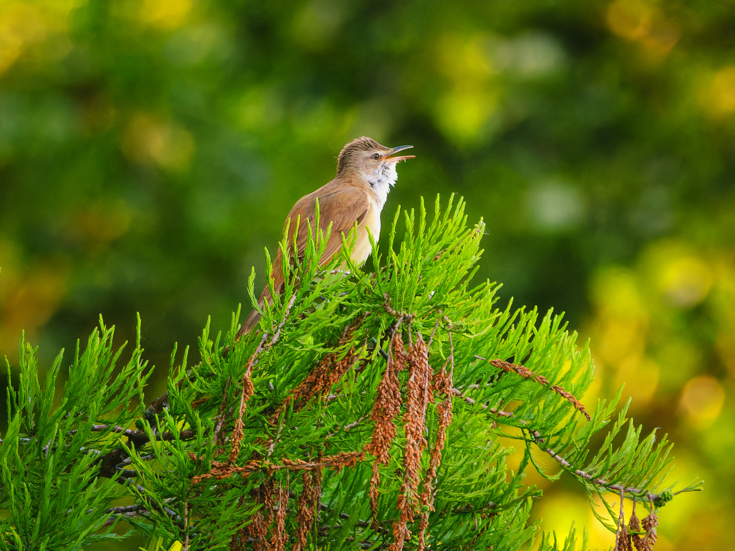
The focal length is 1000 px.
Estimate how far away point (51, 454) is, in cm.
37.6
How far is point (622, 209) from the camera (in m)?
0.796
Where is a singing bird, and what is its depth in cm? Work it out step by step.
Pixel: (341, 208)
Endpoints: (237, 337), (398, 146)
Size in pixels = √((398 - 237)² + (337 - 146)²) = 250 px
True size ≈ 16.0 cm
Depth = focal length × true size / size in pixels = 1000 × 16.0 / 250 = 64.0 cm
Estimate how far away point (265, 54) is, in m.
0.854
